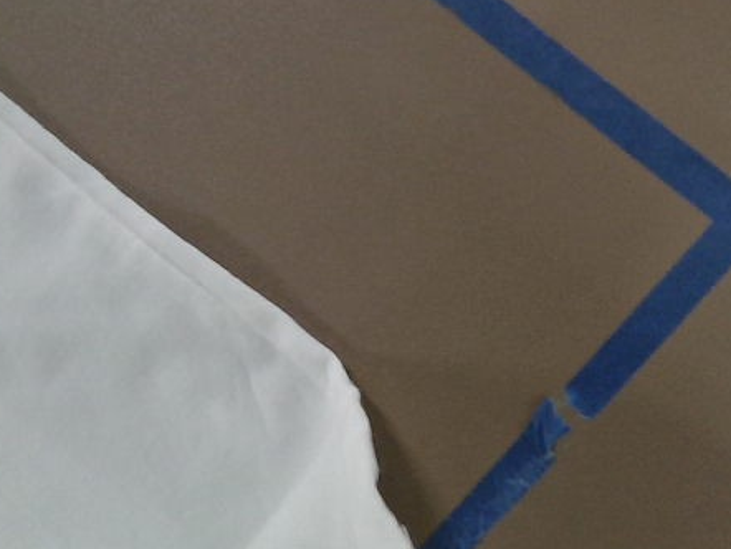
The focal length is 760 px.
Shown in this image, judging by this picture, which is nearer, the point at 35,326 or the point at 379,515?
the point at 379,515

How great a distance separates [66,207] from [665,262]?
0.498ft

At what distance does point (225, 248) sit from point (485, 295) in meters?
0.067

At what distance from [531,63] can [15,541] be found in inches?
7.22

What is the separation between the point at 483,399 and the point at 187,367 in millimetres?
76

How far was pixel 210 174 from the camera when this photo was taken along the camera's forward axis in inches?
7.82

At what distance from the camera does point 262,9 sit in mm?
197

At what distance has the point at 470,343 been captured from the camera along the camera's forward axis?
0.626 feet

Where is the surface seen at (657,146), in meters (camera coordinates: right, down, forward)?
(0.069, -0.030, 0.187)

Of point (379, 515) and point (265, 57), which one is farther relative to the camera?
point (265, 57)

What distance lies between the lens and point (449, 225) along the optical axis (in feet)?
0.629

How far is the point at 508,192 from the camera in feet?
0.624

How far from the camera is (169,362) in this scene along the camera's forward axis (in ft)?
0.645

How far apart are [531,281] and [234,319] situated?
0.075 meters

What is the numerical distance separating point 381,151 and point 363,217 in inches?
0.68

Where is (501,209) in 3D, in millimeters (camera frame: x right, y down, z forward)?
(33, -16, 190)

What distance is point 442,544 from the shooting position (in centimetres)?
19.0

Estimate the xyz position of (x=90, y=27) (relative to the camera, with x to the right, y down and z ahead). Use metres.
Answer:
(-0.074, -0.066, 0.202)

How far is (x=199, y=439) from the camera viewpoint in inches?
7.69

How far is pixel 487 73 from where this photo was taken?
191 mm
